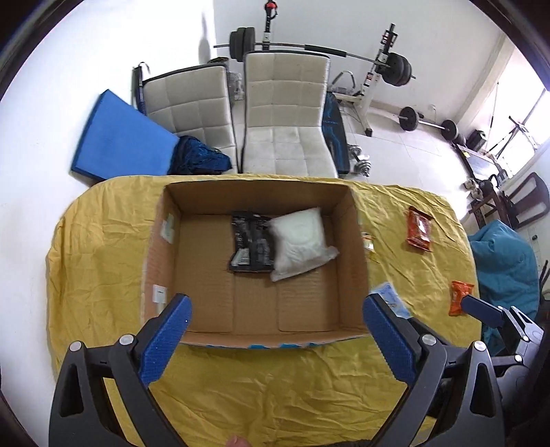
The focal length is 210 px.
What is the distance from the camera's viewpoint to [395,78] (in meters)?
1.215

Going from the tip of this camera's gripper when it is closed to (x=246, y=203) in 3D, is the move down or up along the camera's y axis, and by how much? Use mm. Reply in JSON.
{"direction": "up", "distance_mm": 91}

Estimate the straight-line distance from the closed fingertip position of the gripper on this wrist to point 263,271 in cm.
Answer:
24.8

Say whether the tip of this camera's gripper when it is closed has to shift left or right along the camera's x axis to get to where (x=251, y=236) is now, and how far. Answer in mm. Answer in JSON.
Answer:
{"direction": "left", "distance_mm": 46}

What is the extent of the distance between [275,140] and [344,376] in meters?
1.000

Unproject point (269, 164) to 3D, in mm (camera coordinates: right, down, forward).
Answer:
(-32, -303, 900)

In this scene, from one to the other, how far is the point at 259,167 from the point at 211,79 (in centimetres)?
44.5

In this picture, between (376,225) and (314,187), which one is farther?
(376,225)

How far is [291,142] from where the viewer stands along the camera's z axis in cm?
97.8

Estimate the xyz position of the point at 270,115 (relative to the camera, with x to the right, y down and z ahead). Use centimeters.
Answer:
(-3.4, -60.2, 96.0)

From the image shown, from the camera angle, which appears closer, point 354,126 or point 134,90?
point 134,90

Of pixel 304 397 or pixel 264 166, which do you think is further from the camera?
pixel 264 166

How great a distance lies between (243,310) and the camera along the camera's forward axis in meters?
0.364

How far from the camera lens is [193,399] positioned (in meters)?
0.284

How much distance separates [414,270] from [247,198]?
0.413m

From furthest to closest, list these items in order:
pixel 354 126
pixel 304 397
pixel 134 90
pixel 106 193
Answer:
pixel 354 126 → pixel 134 90 → pixel 106 193 → pixel 304 397

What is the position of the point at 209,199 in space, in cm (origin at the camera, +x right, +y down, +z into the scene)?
(-12.5, -6.3, 37.6)

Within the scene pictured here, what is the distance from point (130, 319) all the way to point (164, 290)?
125 millimetres

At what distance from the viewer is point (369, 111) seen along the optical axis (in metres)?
1.900

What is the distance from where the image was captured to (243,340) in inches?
11.29

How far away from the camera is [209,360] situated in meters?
0.322

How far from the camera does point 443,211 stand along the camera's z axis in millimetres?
485

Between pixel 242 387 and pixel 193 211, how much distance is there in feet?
1.190

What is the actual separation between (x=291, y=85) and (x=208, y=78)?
1.316 feet

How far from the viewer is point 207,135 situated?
0.865 m

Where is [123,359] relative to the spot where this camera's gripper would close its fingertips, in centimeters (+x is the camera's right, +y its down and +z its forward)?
(-5.6, 1.2, -7.9)

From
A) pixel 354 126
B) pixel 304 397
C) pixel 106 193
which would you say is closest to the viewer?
pixel 304 397
